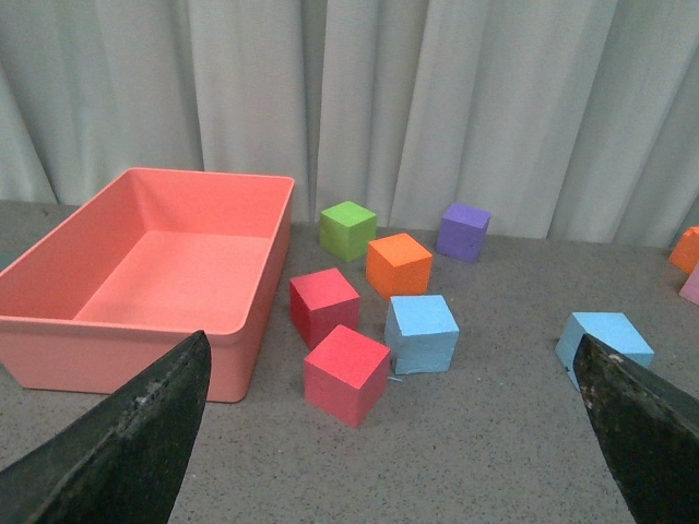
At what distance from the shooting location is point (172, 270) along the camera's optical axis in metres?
0.602

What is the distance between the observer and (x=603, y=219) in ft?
2.319

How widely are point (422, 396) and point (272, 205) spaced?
0.360 metres

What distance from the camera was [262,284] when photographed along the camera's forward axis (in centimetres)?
44.0

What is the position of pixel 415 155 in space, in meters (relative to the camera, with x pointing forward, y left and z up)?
(0.654, -0.100, 0.169)

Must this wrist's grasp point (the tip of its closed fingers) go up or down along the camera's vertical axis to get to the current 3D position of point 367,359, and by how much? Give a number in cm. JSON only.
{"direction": "down", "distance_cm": 6.5}

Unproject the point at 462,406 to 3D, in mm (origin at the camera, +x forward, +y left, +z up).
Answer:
(434, -114, -138)

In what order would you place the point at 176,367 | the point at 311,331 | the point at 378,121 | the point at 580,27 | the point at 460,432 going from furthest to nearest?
the point at 378,121
the point at 580,27
the point at 311,331
the point at 460,432
the point at 176,367

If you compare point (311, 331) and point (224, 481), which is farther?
point (311, 331)

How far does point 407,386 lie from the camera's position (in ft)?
1.481

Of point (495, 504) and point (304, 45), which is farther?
point (304, 45)

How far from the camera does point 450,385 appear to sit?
0.456 m

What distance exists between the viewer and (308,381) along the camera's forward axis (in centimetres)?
40.8

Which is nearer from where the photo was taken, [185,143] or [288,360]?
[288,360]

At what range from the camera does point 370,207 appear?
73.7 cm

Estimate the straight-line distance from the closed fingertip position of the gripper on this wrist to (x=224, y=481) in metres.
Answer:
0.322

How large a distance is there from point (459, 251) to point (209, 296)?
364 mm

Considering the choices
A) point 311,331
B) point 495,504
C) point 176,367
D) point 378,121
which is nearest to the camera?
point 176,367

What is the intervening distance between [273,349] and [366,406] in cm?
13.3

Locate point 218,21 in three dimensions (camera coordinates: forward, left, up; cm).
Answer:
(58.5, 17.6, 33.4)

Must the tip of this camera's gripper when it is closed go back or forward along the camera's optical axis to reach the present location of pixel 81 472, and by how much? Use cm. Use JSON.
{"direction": "back", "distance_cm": 4.2}

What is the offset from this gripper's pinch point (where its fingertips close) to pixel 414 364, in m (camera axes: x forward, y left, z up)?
(0.354, -0.058, -0.082)

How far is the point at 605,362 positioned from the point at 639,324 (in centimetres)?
57.1

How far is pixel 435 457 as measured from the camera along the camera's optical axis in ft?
1.265

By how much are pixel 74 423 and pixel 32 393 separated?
17.72 inches

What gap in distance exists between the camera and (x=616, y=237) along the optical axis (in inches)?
29.05

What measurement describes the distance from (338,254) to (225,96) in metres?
0.286
